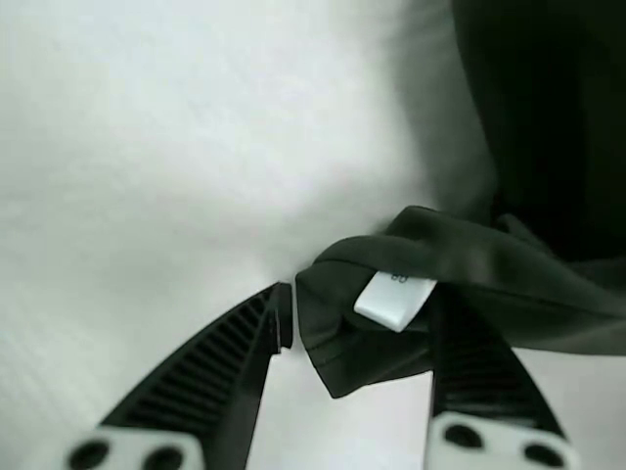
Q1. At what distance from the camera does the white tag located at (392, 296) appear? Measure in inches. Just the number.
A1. 4.6

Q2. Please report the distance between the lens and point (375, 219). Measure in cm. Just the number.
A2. 14.7

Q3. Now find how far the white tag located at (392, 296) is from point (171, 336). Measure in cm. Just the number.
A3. 9.2

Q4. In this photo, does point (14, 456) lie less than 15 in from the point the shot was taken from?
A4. yes

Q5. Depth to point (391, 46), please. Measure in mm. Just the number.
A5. 127

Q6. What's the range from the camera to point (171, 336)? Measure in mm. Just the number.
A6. 166

